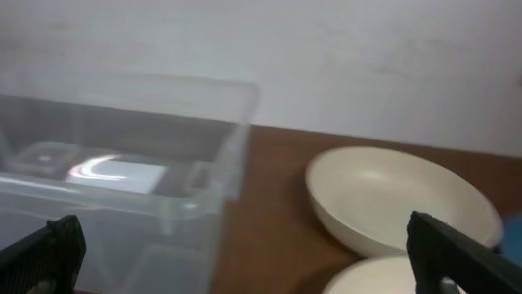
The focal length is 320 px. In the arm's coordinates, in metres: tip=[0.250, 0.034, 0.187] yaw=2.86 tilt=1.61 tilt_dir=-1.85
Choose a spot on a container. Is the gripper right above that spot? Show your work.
Container: at (122, 135)
Spot straight below the gripper: below the picture
Gap right in the picture ≈ -0.177 m
Gap up in the picture ≈ 0.376 m
Picture right, in the arm's axes = (cos(yaw), sin(yaw)) = (cos(2.86), sin(2.86)) = (-0.961, 0.278)
Picture up, in the arm's axes = (-sin(yaw), cos(yaw)) = (-0.278, -0.961)
Move = gap right × picture right + gap up × picture up = -0.177 × (-0.961, 0.278) + 0.376 × (-0.278, -0.961) = (0.066, -0.411) m
New position = tip + move = (0.250, 0.034) + (0.066, -0.411) = (0.316, -0.377) m
Length of the move = √(0.066² + (-0.411)²) = 0.416 m
Lined up (within 0.02 m)? 0.416 ≥ 0.02, so no
